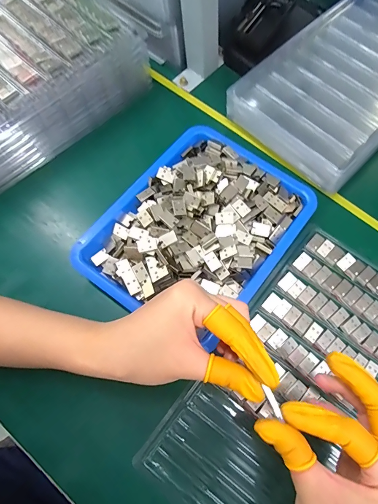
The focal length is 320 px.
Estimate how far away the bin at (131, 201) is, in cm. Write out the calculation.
Edge pixels: (250, 151), (129, 311)
Physical size ≈ 20.8 cm
Size in pixels = √((250 - 129)² + (311 - 151)²) = 201 px
Distance = focal length × physical size / size in pixels = 320 × 20.8 / 201 = 33.1 cm
